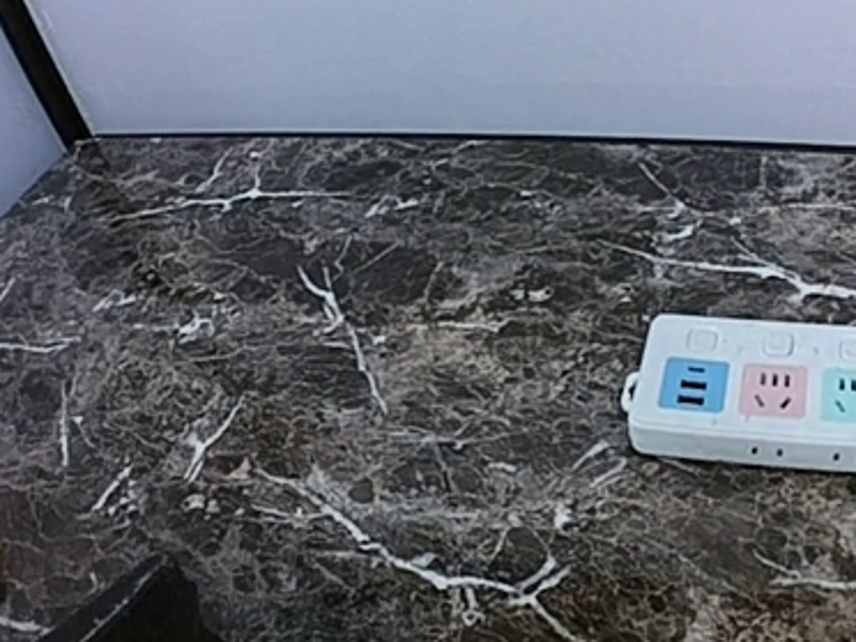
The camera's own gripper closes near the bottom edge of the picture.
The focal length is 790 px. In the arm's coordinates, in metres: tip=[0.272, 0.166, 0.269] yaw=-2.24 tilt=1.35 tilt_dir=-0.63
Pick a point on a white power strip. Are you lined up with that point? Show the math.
White power strip: pixel (739, 392)
Where the gripper would land if lowered straight down: below the picture
Offset right in the picture ≈ 0.065 m
Offset up in the picture ≈ 0.210 m
Picture right, in the arm's axes = (cos(yaw), sin(yaw)) = (cos(-2.24), sin(-2.24)) = (-0.620, -0.784)
Picture up, in the arm's axes = (-sin(yaw), cos(yaw)) = (0.784, -0.620)
Move = offset right × picture right + offset up × picture up = 0.065 × (-0.620, -0.784) + 0.210 × (0.784, -0.620) = (0.124, -0.181) m
New position = tip + move = (0.272, 0.166) + (0.124, -0.181) = (0.396, -0.015) m
Distance to move = √(0.124² + (-0.181)²) = 0.219 m
Lined up (within 0.02 m)? 0.219 ≥ 0.02, so no
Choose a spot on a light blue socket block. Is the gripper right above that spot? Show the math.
Light blue socket block: pixel (693, 387)
Where the gripper would land if lowered straight down: below the picture
Offset right in the picture ≈ 0.042 m
Offset up in the picture ≈ 0.217 m
Picture right, in the arm's axes = (cos(yaw), sin(yaw)) = (cos(-2.24), sin(-2.24)) = (-0.620, -0.784)
Picture up, in the arm's axes = (-sin(yaw), cos(yaw)) = (0.784, -0.620)
Move = offset right × picture right + offset up × picture up = 0.042 × (-0.620, -0.784) + 0.217 × (0.784, -0.620) = (0.144, -0.167) m
New position = tip + move = (0.272, 0.166) + (0.144, -0.167) = (0.416, -0.001) m
Distance to move = √(0.144² + (-0.167)²) = 0.221 m
Lined up (within 0.02 m)? 0.221 ≥ 0.02, so no
